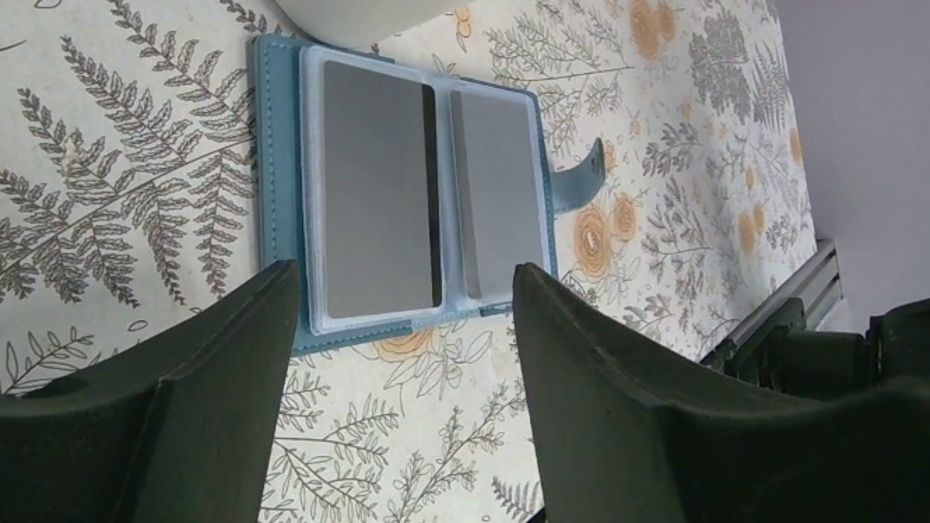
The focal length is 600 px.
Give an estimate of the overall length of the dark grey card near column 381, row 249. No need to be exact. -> roughly 3 inches
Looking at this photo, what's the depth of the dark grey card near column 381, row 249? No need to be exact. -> roughly 8 inches
